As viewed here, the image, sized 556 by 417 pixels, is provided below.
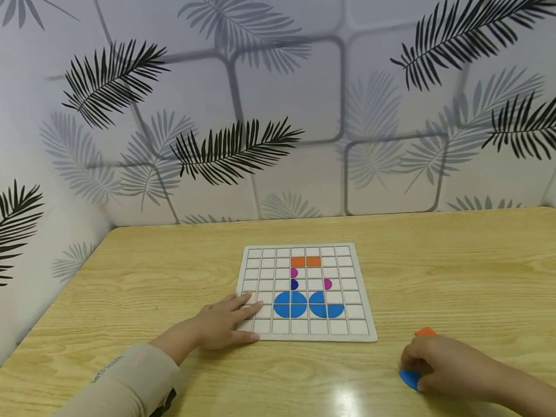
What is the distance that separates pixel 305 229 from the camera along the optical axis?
0.660 m

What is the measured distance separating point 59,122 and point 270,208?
47.1 centimetres

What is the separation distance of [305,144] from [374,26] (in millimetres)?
234

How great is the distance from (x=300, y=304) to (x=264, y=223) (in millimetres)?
258

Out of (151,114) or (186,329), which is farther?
(151,114)

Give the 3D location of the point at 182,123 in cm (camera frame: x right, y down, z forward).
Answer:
(-18.6, -18.4, 57.1)

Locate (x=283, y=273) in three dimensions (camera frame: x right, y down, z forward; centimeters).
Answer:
(1.0, 13.3, 55.7)

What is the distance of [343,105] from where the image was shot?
1.820 ft

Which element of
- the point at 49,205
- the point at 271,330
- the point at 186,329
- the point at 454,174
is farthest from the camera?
the point at 454,174

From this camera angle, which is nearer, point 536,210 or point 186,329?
point 186,329

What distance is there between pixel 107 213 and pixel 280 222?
43.1cm

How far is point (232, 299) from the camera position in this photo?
0.498 m

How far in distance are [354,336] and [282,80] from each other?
47.3 centimetres

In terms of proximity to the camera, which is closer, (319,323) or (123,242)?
(319,323)

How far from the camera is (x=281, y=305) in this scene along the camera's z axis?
1.627 ft

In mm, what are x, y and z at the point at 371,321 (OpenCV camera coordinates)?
(140, 188, 460)

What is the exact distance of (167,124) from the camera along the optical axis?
57.4cm

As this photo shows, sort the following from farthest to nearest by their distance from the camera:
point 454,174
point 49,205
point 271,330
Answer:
point 454,174 → point 49,205 → point 271,330

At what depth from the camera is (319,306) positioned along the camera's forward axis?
48.9 centimetres

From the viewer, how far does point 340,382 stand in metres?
0.392

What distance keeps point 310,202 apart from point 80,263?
0.530 m

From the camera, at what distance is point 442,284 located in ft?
1.659

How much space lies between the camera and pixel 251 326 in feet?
1.530
